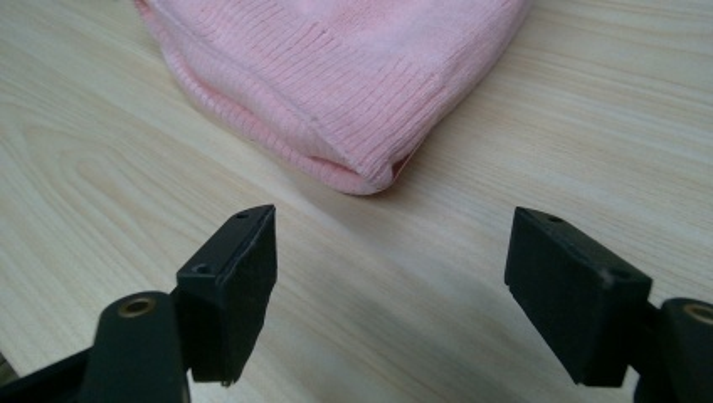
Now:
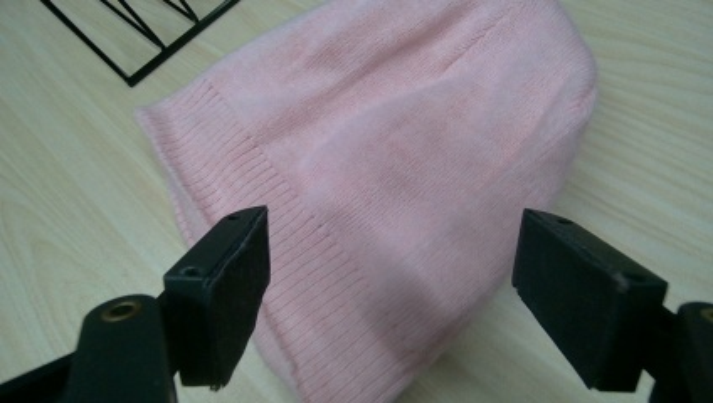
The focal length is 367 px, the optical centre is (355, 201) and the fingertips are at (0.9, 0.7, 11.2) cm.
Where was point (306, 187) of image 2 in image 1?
[306, 11]
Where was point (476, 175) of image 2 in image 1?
out of view
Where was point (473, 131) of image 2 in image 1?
out of view
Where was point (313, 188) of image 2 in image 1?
[312, 11]
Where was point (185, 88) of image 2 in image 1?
out of view
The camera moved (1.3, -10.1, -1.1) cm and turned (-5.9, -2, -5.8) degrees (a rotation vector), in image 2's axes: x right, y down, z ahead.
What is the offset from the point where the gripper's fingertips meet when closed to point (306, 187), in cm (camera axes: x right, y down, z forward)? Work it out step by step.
Same point in image 1: (306, 11)
Lens distortion: small
Without the rotation = (306, 11) rotated by (5.9, 2, 5.8) degrees = (339, -43)
Parallax in y = -43 − 187 = -230 px
Pixels from centre = -43 − 201 = -244 px
Depth = (focal length × move down − pixels from centre × move ahead) / parallax = (367 × (-10.1) − (-244) × (-1.1)) / (-230) = (-3706.7 − 268.4) / (-230) = -3975.1 / (-230) = 17.3 cm
Right of the camera = (x − centre x) × depth / focal length = (306 − 355) × 17.3 / 367 = -2.3 cm
Down from the camera = (y − centre y) × depth / focal length = (187 − 201) × 17.3 / 367 = -0.7 cm
Offset = (right, down, depth) − fingertips = (-2.3, -0.7, 17.3) − (0.9, 0.7, 11.2) = (-3.2, -1.4, 6.1) cm
Between the fingers? no
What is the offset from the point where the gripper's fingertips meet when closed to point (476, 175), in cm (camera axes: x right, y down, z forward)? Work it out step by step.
Same point in image 1: out of view, so can't triangulate
Depth by eye ≈ 15.9 cm
Right of the camera = (x − centre x) × depth / focal length = (476 − 355) × 15.9 / 367 = 5.2 cm
Down from the camera = (y − centre y) × depth / focal length = (175 − 201) × 15.9 / 367 = -1.1 cm
Offset = (right, down, depth) − fingertips = (5.2, -1.1, 15.9) − (0.9, 0.7, 11.2) = (4.3, -1.8, 4.7) cm
Between the fingers? no
